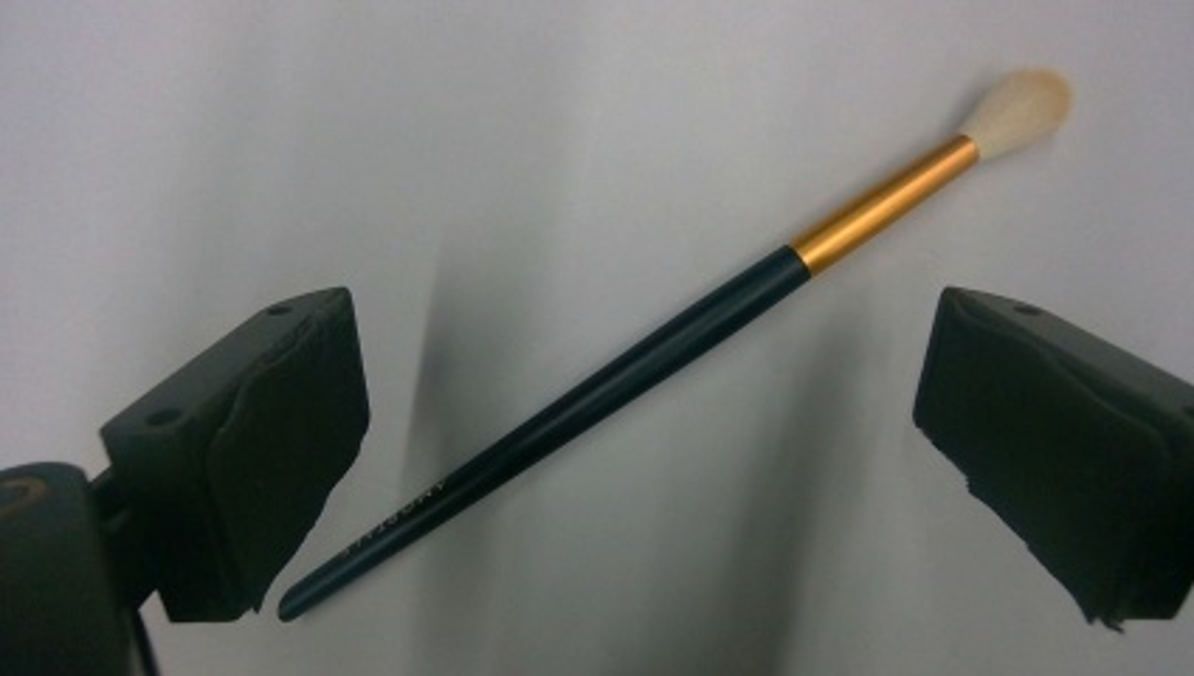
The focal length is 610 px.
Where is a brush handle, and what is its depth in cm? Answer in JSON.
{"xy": [753, 291], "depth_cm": 10.6}
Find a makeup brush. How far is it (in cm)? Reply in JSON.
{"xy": [1020, 108], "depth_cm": 10.7}
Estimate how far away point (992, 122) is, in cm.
10.7
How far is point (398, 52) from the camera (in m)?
0.110
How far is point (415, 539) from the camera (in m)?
0.112
